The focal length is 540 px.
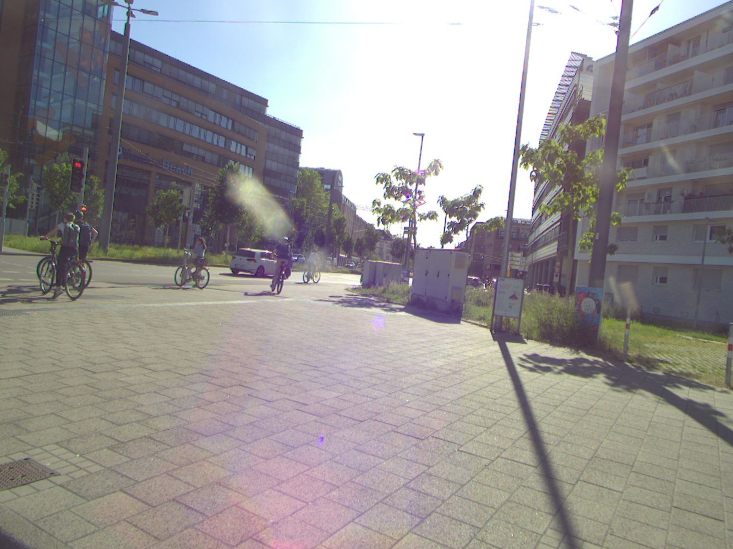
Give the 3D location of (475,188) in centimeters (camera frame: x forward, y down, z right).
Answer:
(3114, -478, 630)

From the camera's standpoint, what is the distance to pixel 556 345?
1125cm

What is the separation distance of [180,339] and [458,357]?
4.17 metres

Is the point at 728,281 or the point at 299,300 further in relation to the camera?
the point at 728,281

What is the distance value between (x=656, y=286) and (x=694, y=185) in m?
7.62

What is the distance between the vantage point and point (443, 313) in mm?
16306

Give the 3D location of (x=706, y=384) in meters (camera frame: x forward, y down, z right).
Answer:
(8.36, 1.65, 5.33)

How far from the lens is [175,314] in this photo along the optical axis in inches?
413

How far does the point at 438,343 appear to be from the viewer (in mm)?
9877

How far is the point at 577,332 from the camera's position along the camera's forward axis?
1139 cm

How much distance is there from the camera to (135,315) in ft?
32.4

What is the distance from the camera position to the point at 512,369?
7.90 metres

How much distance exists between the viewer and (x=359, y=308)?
51.2 feet

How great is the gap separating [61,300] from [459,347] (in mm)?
7941

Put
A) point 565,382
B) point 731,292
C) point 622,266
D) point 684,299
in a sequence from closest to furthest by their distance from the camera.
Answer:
point 565,382, point 731,292, point 684,299, point 622,266

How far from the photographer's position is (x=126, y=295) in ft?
43.0

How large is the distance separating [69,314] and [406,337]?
586cm

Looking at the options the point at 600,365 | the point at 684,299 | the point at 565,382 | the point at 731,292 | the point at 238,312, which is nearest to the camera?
the point at 565,382

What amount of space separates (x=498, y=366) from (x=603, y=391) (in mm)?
1544

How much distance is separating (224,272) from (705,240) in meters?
32.2

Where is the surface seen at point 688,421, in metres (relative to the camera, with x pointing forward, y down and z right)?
(5.83, 1.54, 3.51)

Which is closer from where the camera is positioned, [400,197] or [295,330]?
[295,330]

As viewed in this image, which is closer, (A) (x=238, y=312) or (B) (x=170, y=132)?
(A) (x=238, y=312)
